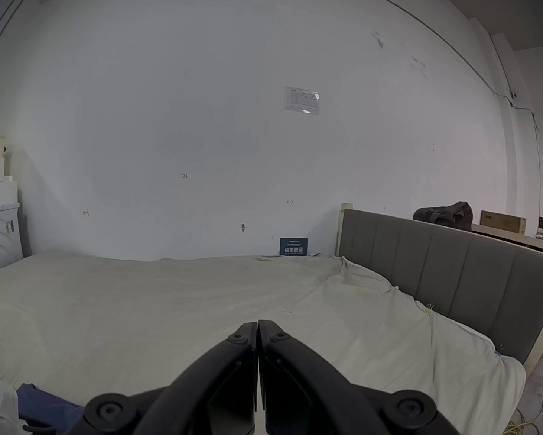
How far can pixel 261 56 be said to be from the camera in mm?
1078

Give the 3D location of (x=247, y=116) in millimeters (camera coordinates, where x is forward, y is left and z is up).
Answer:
(1114, 130, 577)

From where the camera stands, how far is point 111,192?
0.971 meters

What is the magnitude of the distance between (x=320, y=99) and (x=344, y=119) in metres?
0.203

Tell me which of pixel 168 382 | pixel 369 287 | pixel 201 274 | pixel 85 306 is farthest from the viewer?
pixel 201 274

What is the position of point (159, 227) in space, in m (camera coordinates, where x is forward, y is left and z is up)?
(1.065, 0.618, -0.048)

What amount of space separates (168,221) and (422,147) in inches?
78.33

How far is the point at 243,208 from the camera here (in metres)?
1.172

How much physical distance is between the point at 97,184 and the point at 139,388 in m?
1.140

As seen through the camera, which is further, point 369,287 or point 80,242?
point 80,242

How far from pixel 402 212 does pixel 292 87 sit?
3.957 feet

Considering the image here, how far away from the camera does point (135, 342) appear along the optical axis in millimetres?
390

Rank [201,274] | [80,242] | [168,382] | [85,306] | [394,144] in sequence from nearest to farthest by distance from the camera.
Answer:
[168,382], [85,306], [201,274], [80,242], [394,144]

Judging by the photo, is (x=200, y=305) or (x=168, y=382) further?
(x=200, y=305)

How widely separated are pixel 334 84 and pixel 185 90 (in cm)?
93.6

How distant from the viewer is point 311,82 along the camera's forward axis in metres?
1.174

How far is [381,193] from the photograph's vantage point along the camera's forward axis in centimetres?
138.8

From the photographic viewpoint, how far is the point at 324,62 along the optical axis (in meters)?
1.175

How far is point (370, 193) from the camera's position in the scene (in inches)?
53.67

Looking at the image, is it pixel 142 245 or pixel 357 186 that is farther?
pixel 357 186

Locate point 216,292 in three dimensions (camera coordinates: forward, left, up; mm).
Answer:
(715, 199, -270)

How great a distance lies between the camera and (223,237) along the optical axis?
116.1cm

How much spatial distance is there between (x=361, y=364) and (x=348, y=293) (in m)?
0.354
